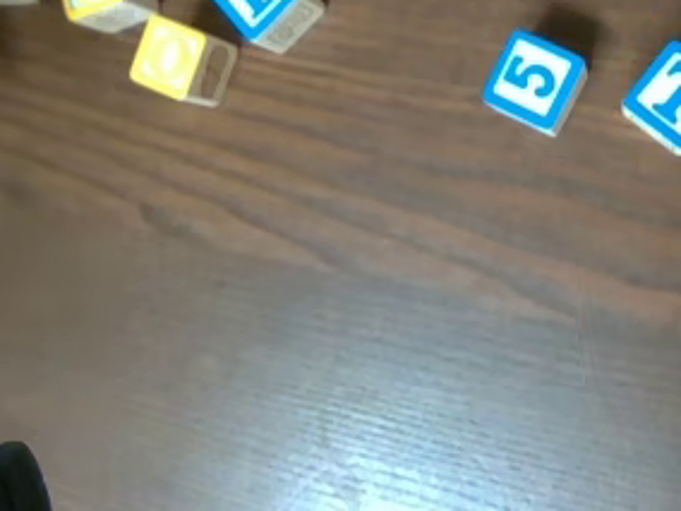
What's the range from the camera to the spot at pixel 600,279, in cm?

30.8 cm

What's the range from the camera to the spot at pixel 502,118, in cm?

31.8 cm

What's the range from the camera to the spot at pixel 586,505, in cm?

31.7 cm

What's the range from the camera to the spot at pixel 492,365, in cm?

32.7 cm

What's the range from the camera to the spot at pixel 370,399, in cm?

34.7 cm

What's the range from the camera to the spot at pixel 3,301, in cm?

41.5 cm

